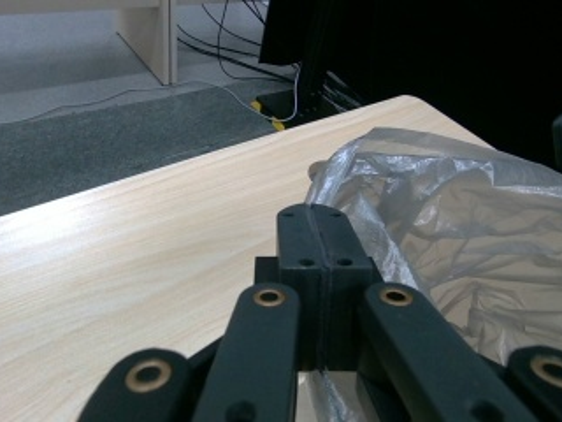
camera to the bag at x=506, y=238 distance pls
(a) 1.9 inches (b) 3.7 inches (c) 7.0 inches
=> (c)
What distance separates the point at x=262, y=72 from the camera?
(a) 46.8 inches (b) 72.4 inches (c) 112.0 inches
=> (b)
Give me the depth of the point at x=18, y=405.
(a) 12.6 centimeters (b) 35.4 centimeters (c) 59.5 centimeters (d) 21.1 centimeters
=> (d)
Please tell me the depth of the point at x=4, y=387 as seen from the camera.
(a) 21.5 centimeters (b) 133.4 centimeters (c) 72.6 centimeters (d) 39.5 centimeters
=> (a)
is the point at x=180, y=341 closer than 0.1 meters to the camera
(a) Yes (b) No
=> (b)
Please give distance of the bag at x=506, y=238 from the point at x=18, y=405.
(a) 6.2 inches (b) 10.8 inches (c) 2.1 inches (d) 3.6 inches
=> (b)
